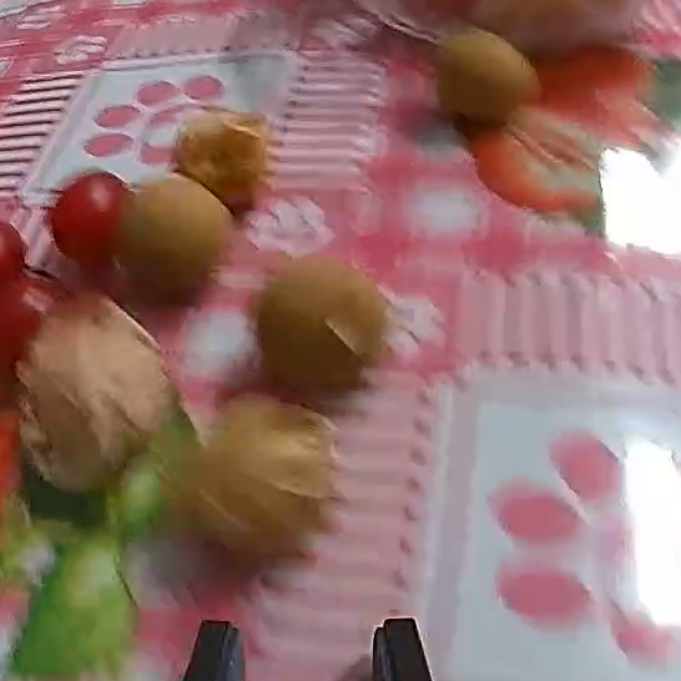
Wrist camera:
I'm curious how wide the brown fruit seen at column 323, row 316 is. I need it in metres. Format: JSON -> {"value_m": 0.025}
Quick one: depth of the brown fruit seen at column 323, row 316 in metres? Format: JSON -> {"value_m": 0.143}
